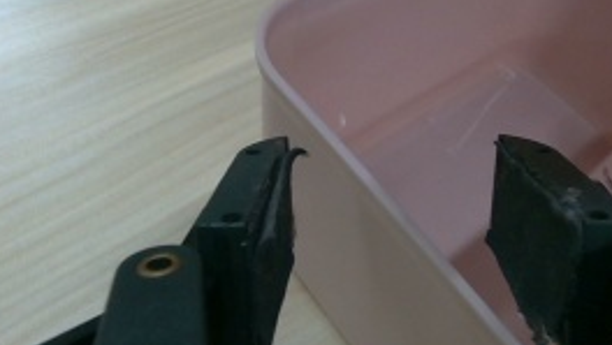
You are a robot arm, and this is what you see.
(1) Can you tell how far the surface at 147,121 is from the camera?
Solution: Its depth is about 27.8 cm.
(2) What's the z-distance of the surface at 82,336 from the camera?
Solution: 7.0 cm or so.
(3) What's the length of the vector from the surface at 17,114 to the surface at 379,285?
Solution: It comes to 22.0 cm.
(4) For this photo, is the surface at 17,114 or the surface at 126,279 closer to the camera?
Solution: Going with the surface at 126,279.
(5) How much farther off is the surface at 100,283 than the surface at 353,186?
Solution: The gap is 10.7 cm.
(6) Compute the norm of the vector from the surface at 100,283 to the surface at 82,336.
Solution: That's roughly 17.6 cm.
